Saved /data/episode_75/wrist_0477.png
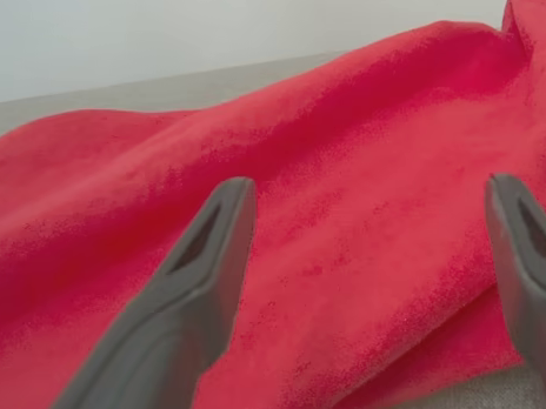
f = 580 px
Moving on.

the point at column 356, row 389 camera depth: 16.5 centimeters
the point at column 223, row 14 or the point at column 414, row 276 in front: the point at column 414, row 276
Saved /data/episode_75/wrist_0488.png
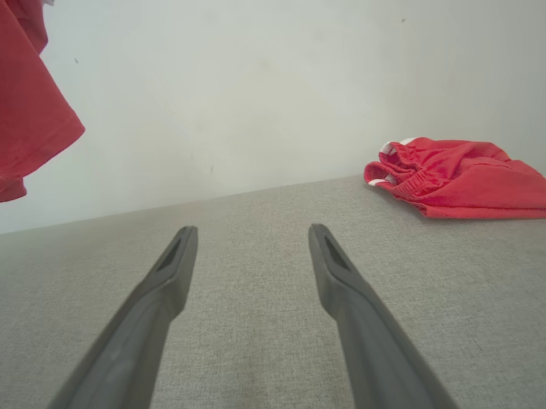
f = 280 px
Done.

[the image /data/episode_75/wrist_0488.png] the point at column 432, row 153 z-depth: 35.8 centimeters
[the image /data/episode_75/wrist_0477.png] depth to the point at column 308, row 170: 23.2 centimeters
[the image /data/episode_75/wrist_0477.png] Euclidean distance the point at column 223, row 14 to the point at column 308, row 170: 41.8 centimeters
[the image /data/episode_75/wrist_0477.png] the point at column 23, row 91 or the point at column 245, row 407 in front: the point at column 245, row 407
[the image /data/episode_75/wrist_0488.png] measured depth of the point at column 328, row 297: 8.7 centimeters
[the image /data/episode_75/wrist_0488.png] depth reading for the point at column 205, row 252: 29.9 centimeters
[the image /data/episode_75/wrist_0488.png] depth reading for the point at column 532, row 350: 16.3 centimeters
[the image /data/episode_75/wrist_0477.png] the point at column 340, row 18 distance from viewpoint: 56.0 centimeters
